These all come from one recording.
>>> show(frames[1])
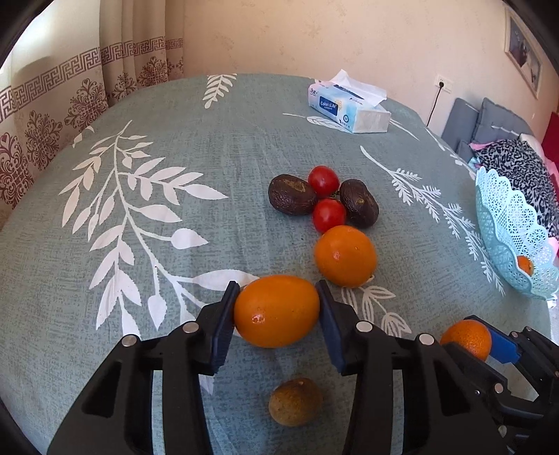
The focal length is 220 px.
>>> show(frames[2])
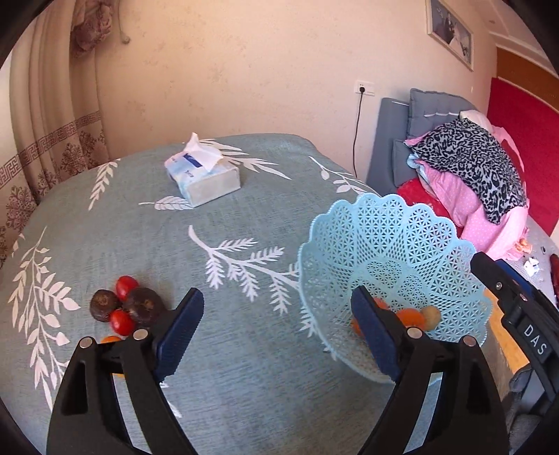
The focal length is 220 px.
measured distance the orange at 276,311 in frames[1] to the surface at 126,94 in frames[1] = 631 mm
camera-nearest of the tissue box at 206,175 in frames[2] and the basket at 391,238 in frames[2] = The basket
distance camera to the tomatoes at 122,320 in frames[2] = 154 mm
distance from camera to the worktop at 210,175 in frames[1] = 195 mm
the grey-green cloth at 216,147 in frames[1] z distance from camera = 225 mm
